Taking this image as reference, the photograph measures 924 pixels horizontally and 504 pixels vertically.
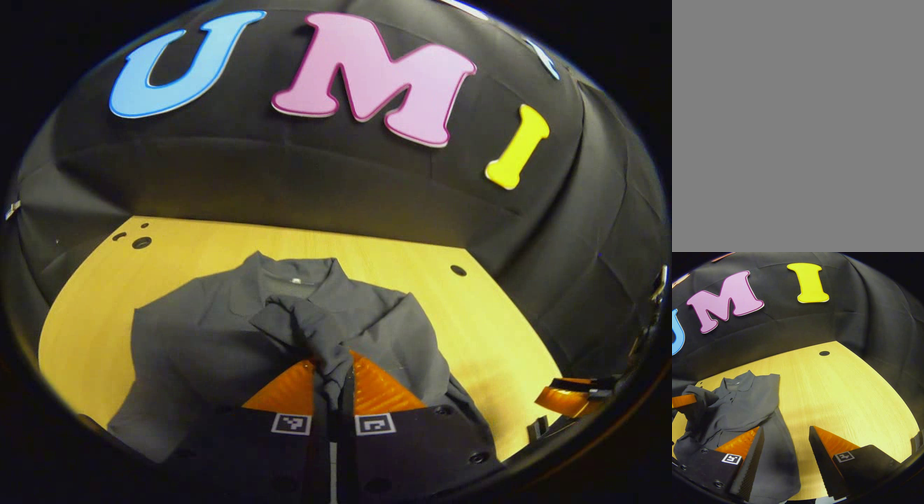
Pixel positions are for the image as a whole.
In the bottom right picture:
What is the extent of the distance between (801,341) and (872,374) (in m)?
0.415

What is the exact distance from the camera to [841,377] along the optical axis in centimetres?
37.1

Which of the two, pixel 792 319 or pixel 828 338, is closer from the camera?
pixel 792 319

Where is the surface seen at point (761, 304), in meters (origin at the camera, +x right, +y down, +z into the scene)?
(-0.146, -0.374, 0.377)

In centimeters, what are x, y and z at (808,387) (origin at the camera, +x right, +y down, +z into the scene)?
(3.7, 3.3, 37.0)

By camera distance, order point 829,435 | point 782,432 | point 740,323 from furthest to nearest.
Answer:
point 740,323 > point 782,432 > point 829,435

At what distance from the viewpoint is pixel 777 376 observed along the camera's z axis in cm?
44.2

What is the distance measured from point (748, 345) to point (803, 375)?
0.354 meters

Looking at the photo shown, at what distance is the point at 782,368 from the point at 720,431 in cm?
39.2

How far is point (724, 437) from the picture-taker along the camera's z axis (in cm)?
23.5

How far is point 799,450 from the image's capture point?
0.204m

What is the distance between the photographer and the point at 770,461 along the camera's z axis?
0.179 meters

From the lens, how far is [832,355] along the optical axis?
498 mm

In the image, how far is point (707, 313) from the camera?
0.308m

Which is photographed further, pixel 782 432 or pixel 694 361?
pixel 694 361

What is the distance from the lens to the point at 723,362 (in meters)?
0.576

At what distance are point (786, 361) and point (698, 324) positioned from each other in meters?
0.532
